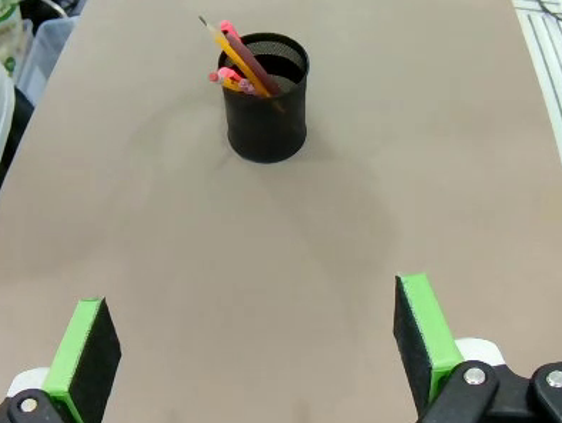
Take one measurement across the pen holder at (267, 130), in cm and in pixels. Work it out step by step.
True size ~ 12.5 cm
Edge pixels: (262, 162), (267, 33)
Apparent size = sqrt((267 - 262)**2 + (162 - 33)**2) = 129 px
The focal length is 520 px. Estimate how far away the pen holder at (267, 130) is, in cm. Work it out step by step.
Depth = focal length * true size / apparent size = 520 * 12.5 / 129 = 50.4 cm
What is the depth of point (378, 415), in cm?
37.2
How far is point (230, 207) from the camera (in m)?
0.493
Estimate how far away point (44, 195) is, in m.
0.516
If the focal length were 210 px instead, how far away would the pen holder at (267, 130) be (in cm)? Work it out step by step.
Depth = focal length * true size / apparent size = 210 * 12.5 / 129 = 20.3 cm
